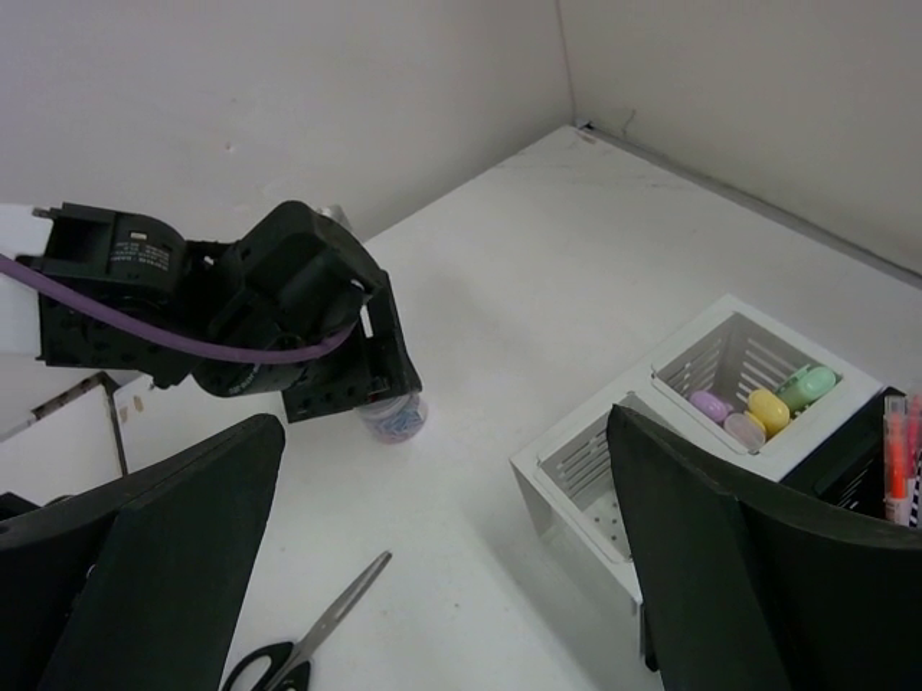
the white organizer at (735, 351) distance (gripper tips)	30.7 cm.
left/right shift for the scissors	12.4 cm left.
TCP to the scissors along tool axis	1.3 cm.
